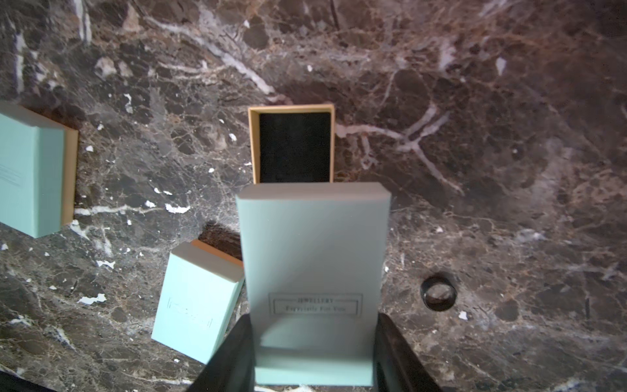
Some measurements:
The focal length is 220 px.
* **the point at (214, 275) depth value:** 15.2 cm
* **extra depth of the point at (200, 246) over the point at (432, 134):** 3.3 cm
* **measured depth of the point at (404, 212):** 15.3 cm
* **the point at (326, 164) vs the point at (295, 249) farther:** the point at (326, 164)
